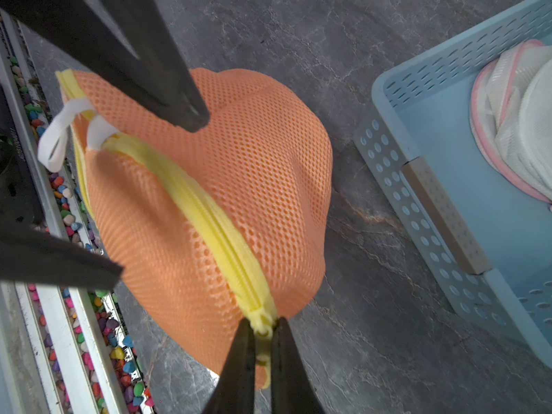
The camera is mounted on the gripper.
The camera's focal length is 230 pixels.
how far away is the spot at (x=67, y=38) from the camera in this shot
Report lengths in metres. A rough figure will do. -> 0.06 m
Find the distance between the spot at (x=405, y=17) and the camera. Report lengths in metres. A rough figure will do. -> 0.29 m
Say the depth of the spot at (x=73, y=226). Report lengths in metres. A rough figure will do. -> 0.25 m
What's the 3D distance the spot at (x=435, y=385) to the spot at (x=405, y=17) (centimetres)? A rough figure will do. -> 37 cm
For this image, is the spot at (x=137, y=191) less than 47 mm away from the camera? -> nope
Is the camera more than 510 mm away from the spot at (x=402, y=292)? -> nope
